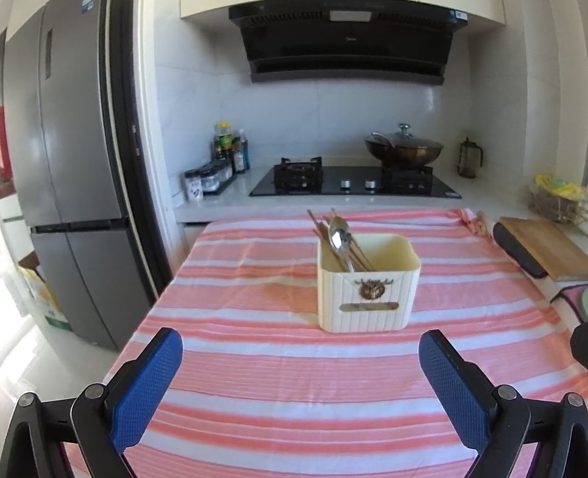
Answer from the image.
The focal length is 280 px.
**Is it the case that the cream holder near (x=368, y=284) lies farther from the camera than pixel (x=108, y=75)?**
No.

**Is it the case that pixel (x=519, y=237) lies farther from the camera than pixel (x=213, y=92)?**
No.

**Is it the case that pixel (x=520, y=321) lies farther from the camera than pixel (x=441, y=242)?**
No.

**Is it the case that pixel (x=121, y=190) lies farther from the camera than pixel (x=371, y=170)?**
No.

**Roughly how far is the cream holder near (x=368, y=284) from pixel (x=213, y=92) in the actual scene? No need to be exact.**
About 1196mm.

